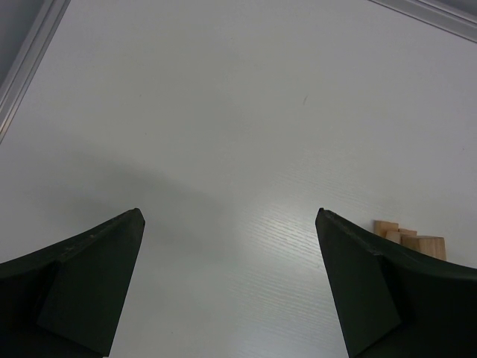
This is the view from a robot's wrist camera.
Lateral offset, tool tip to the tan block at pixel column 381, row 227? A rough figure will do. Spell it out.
right nineteen centimetres
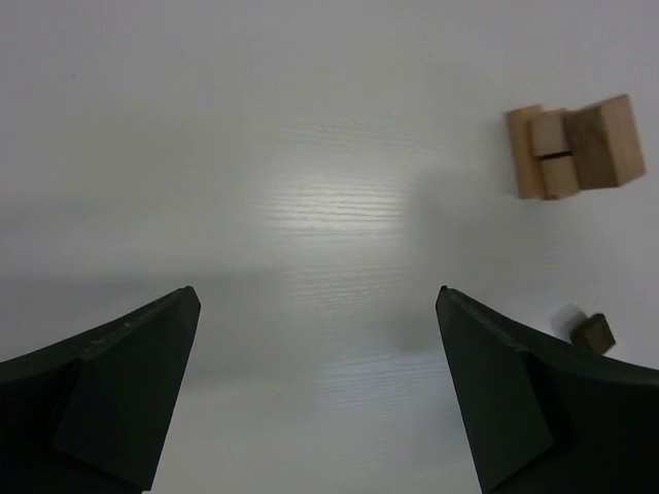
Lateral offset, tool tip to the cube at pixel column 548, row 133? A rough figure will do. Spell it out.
right eighteen centimetres
